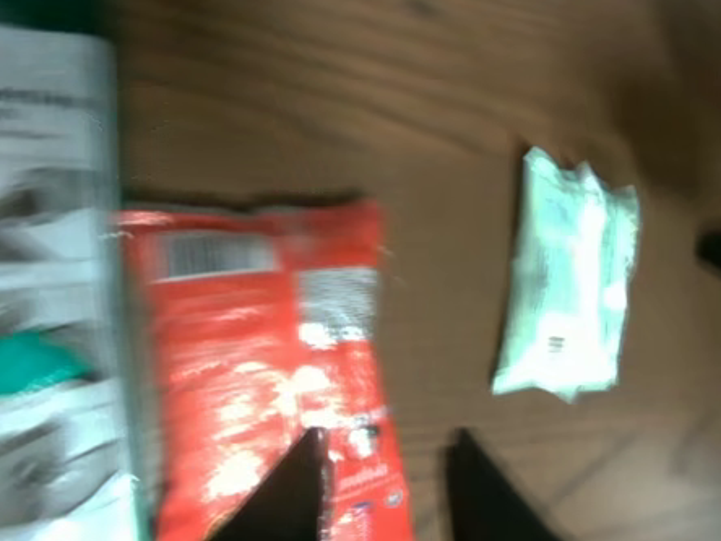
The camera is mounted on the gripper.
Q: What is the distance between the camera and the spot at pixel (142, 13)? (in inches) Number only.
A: 8.8
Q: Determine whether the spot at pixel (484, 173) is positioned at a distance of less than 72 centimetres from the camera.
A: Yes
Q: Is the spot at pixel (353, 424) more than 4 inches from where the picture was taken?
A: Yes
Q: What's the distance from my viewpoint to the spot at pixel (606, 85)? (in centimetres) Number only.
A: 33.5
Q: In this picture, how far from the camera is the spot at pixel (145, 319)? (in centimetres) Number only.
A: 22.3
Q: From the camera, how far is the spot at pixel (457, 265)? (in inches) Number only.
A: 11.4
